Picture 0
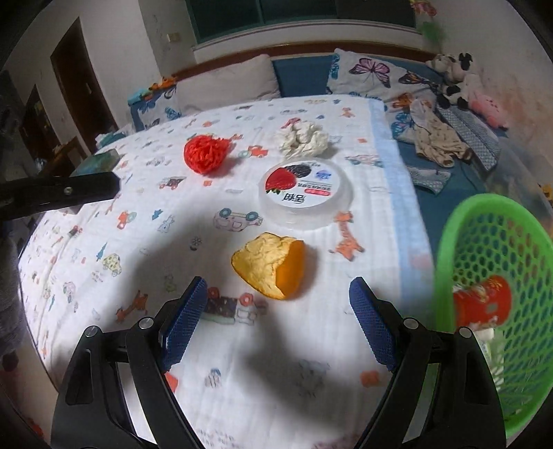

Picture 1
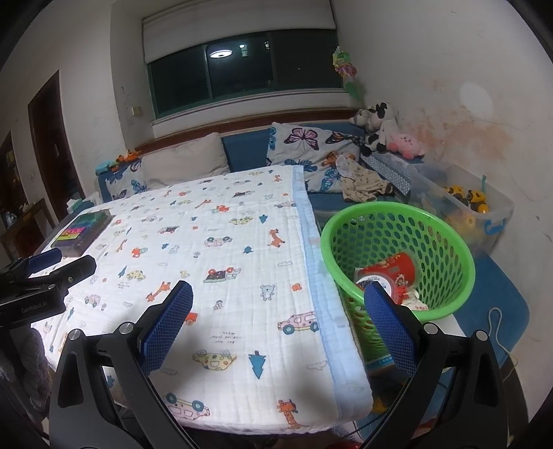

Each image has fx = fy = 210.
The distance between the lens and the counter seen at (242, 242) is 37.1 centimeters.
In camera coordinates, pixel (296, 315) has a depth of 23.4 centimeters.
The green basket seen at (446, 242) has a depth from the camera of 31.2 centimeters.
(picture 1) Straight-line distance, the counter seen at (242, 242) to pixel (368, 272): 23.8 centimeters.
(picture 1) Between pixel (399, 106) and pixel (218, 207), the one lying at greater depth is pixel (399, 106).
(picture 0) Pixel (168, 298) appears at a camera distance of 16.3 centimeters.
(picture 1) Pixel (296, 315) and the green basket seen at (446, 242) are 31.7 centimeters apart.
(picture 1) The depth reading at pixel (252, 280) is 29.1 centimeters.
